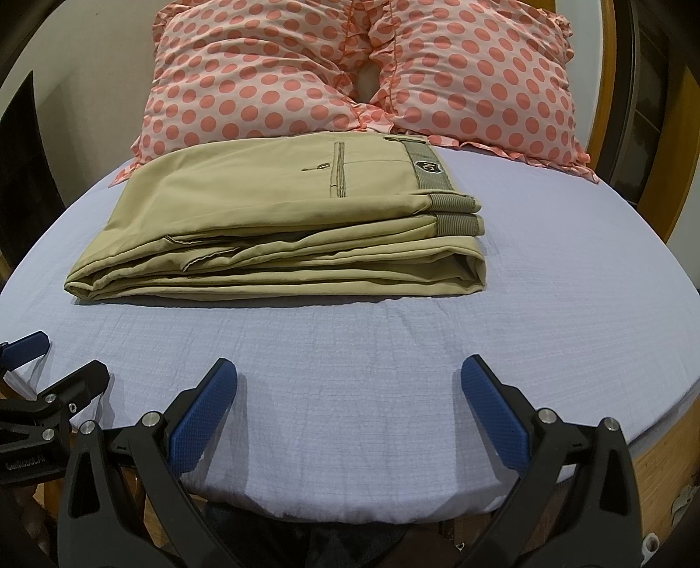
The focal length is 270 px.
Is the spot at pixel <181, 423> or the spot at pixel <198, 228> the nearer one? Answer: spot at pixel <181, 423>
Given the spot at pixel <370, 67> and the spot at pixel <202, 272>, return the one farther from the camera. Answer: spot at pixel <370, 67>
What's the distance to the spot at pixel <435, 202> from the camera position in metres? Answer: 0.153
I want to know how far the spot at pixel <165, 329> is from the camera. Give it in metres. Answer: 0.130
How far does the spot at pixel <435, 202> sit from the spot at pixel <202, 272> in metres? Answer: 0.145
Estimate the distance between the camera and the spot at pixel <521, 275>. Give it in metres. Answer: 0.158
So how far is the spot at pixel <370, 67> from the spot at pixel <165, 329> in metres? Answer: 0.557
